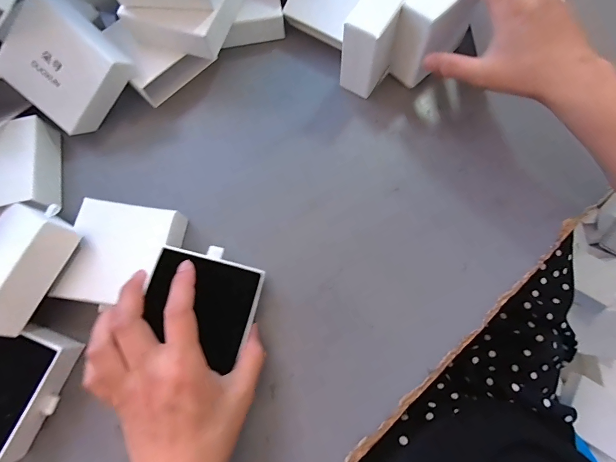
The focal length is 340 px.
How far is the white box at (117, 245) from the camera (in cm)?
30.7
